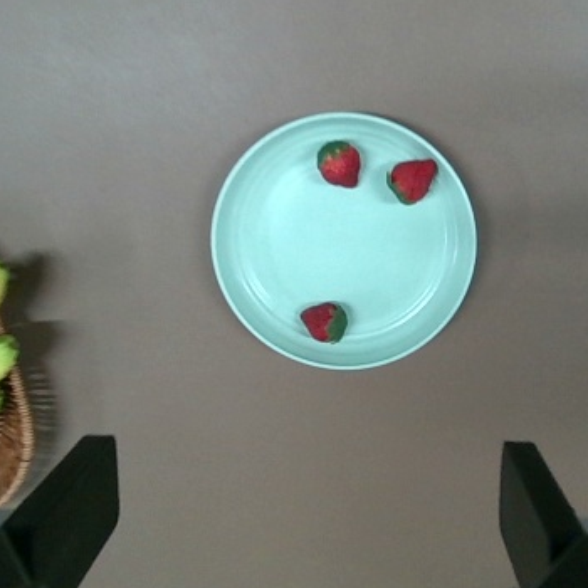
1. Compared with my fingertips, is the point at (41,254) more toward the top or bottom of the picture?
top
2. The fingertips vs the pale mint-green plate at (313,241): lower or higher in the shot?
lower
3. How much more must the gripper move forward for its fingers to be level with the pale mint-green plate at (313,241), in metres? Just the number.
0.349
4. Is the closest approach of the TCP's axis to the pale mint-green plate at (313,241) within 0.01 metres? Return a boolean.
false
